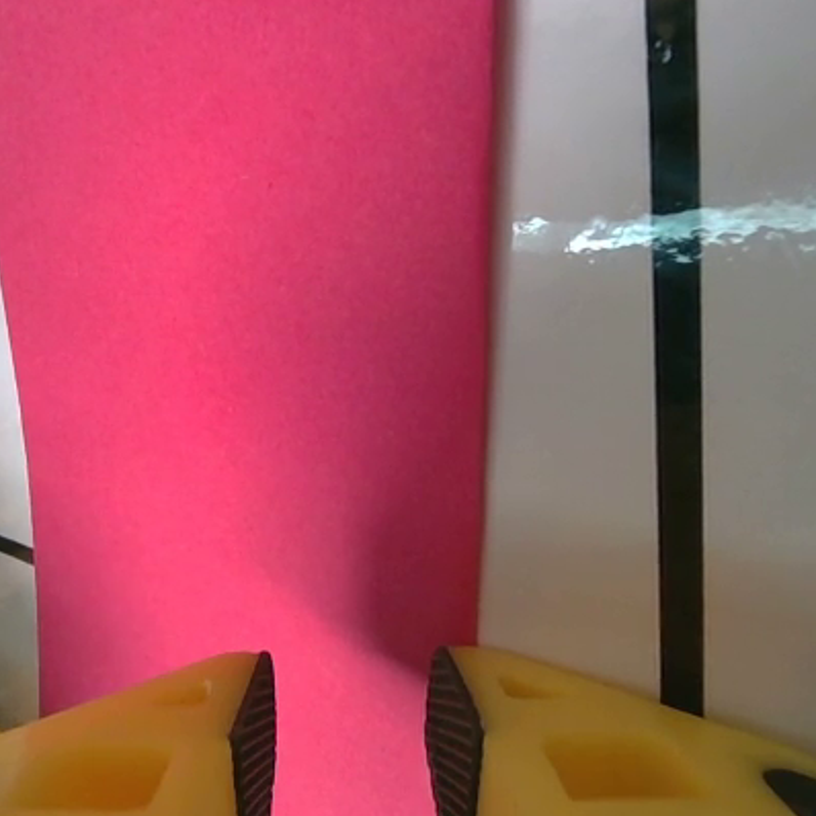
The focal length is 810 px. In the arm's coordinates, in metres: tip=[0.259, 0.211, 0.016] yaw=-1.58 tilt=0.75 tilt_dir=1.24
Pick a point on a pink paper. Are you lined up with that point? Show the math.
Pink paper: at (228, 87)
Spot straight below the gripper: (395, 664)
Error right in the picture ≈ -0.023 m
Error up in the picture ≈ 0.068 m
Picture right, in the arm's axes = (cos(yaw), sin(yaw)) = (cos(-1.58), sin(-1.58)) = (-0.009, -1.000)
Picture up, in the arm's axes = (-sin(yaw), cos(yaw)) = (1.000, -0.009)
Move = error right × picture right + error up × picture up = -0.023 × (-0.009, -1.000) + 0.068 × (1.000, -0.009) = (0.068, 0.022) m
New position = tip + move = (0.259, 0.211) + (0.068, 0.022) = (0.327, 0.233) m
Distance to move = √(0.068² + 0.022²) = 0.071 m
Lined up (within 0.02 m)? 0.071 ≥ 0.02, so no
